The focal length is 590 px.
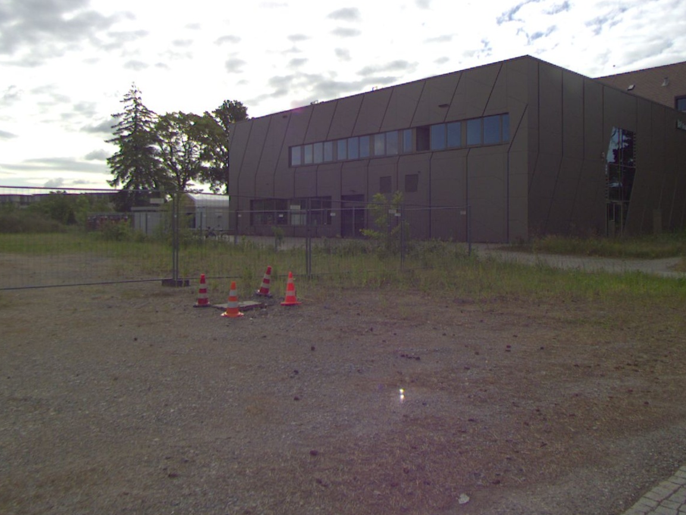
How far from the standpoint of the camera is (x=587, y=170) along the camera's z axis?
3656 centimetres

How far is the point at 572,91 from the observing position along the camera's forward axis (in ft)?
115

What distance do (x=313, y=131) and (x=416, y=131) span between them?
32.1 feet

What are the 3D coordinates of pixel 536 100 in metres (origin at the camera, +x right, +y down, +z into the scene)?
(10.52, -8.25, 32.16)

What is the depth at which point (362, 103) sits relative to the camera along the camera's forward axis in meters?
40.8

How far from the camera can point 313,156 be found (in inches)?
1775

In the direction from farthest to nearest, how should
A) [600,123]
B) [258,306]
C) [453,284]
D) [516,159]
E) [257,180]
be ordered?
[257,180], [600,123], [516,159], [453,284], [258,306]

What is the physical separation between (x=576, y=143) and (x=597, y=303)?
89.6 feet

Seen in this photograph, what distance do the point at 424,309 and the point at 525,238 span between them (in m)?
19.7

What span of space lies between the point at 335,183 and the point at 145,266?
2644 centimetres

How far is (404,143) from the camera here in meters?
38.7

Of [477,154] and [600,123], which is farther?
[600,123]

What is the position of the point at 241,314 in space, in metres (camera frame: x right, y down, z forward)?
(-1.53, 0.82, 8.87)

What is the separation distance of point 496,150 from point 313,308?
26.2 metres

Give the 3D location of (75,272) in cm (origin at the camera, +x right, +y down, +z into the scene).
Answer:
(-711, 40, 1548)

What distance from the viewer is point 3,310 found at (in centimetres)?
907

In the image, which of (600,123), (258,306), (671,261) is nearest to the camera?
(258,306)

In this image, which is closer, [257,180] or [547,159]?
[547,159]

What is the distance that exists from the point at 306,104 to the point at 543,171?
1949cm

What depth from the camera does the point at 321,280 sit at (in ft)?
46.0

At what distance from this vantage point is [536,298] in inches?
450

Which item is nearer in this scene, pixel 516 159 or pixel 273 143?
pixel 516 159

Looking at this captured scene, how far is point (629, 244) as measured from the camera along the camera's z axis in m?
25.2
